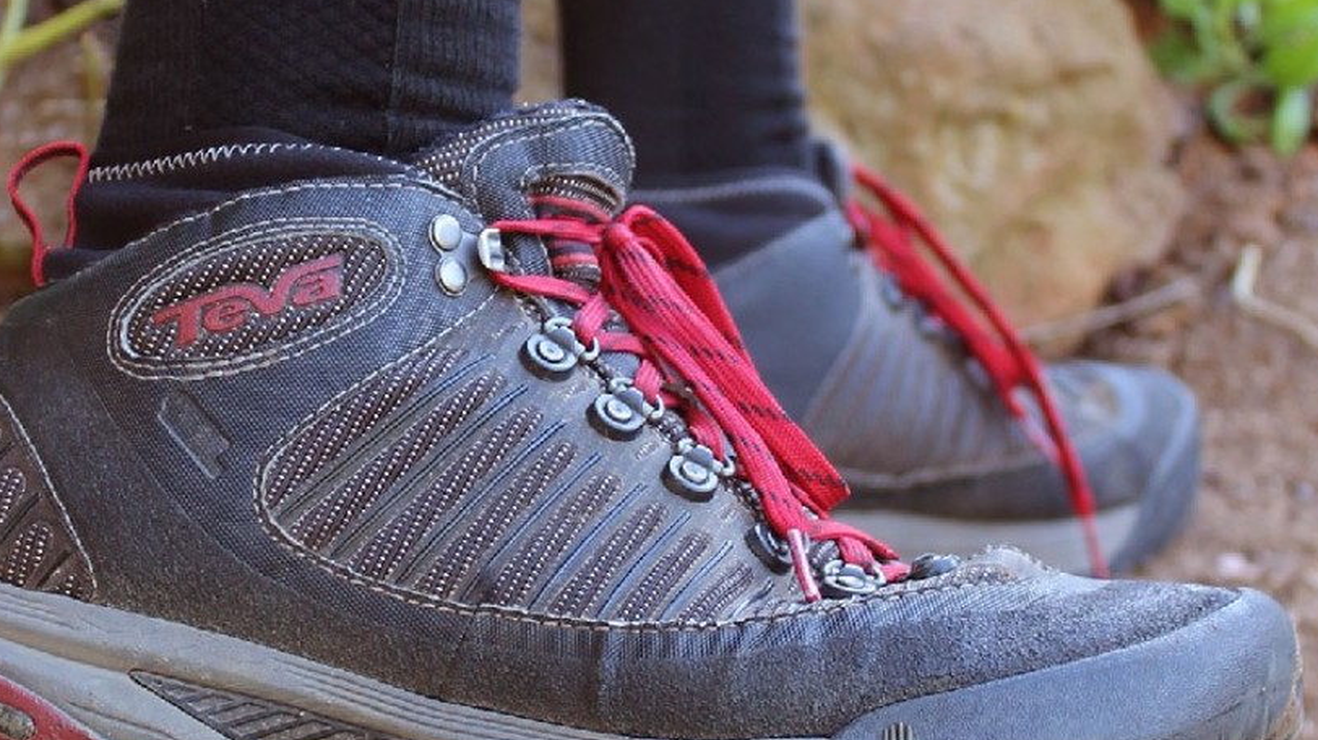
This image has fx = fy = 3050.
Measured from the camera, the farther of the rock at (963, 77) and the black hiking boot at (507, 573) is the rock.
